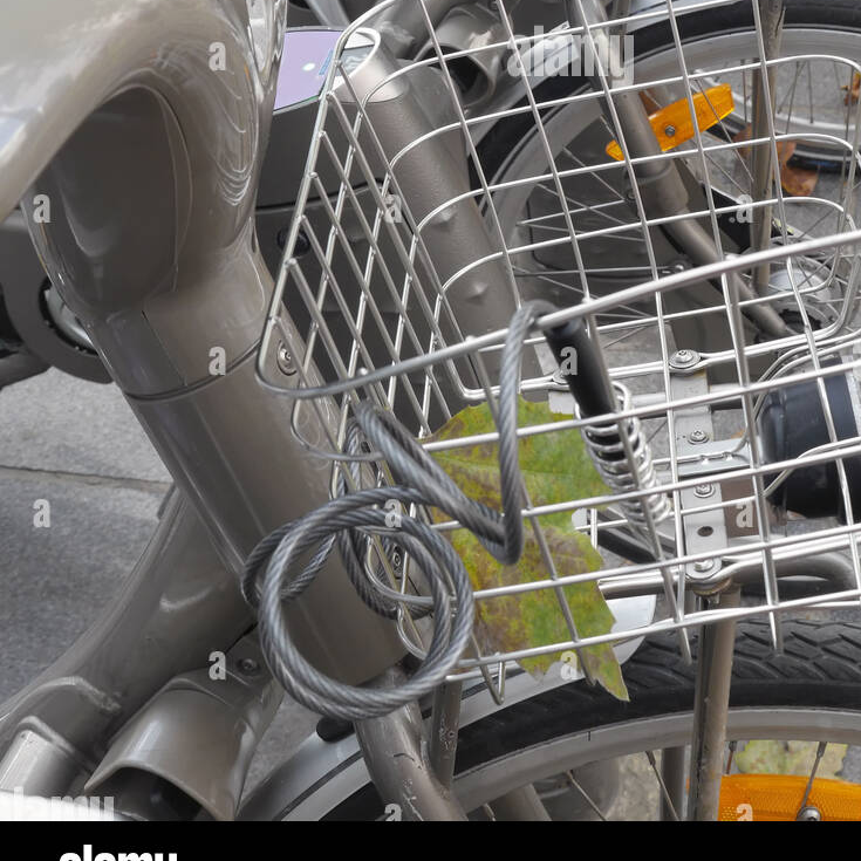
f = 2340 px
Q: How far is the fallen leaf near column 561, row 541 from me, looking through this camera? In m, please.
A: Approx. 0.991 meters
